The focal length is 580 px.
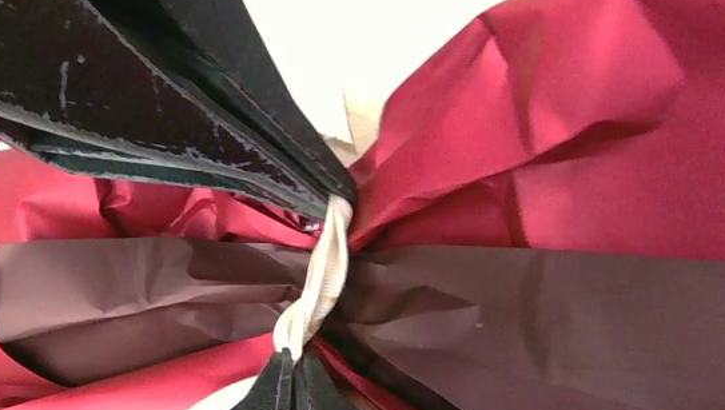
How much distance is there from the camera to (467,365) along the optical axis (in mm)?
122

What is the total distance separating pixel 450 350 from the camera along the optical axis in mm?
126

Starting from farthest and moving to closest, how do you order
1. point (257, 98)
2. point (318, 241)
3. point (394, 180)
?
point (318, 241) → point (394, 180) → point (257, 98)

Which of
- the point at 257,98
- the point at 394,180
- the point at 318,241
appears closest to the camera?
the point at 257,98

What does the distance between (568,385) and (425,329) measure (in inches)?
1.26

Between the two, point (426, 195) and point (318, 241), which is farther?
point (318, 241)

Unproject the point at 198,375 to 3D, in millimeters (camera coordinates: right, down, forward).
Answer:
(-45, 47, 153)

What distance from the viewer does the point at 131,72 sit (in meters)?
0.092

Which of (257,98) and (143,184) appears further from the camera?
(143,184)

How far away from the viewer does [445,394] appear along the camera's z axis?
0.121 meters

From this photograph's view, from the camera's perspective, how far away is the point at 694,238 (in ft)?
0.347

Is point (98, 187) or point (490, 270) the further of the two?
point (98, 187)

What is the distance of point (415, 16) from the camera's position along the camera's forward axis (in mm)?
194

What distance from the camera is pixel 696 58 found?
101 millimetres

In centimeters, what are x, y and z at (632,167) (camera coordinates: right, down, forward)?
(4.8, -0.7, 11.0)

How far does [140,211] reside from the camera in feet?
0.574

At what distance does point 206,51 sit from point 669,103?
0.266ft

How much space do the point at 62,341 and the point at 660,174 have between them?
15.2 centimetres

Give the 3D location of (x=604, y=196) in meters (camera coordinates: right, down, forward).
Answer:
(0.045, -0.001, 0.114)

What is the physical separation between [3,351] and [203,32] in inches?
4.51

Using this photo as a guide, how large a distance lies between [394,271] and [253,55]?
0.060 meters

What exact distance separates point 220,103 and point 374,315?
62 millimetres

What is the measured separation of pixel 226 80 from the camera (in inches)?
4.43
